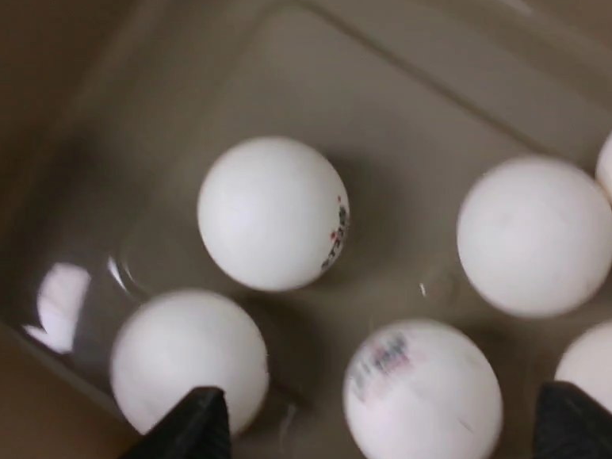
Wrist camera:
Camera-to-slightly blurred ball at [421, 402] range? Tell me briefly.

Around 168 mm.

Distance of the spot at pixel [92, 194] from the lens? Tell me briefly.

Roughly 227 mm.

dist the spot at pixel [69, 449] to the slightly blurred ball at [421, 402]? Tell me briefly.

Approximately 93 mm.

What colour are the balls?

The balls are white.

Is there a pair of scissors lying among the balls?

No, there isn't.

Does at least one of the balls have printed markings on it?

Yes, it does.

